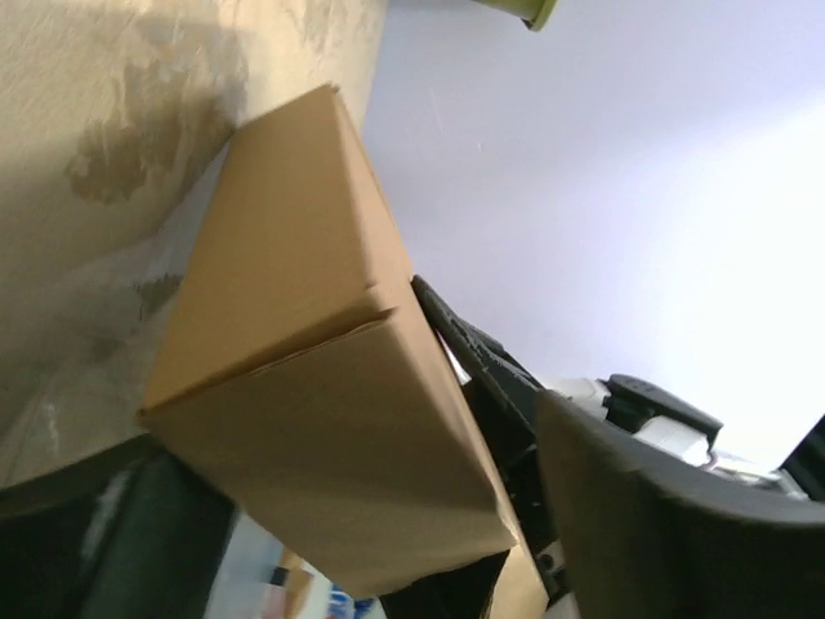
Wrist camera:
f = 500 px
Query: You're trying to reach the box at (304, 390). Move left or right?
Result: left
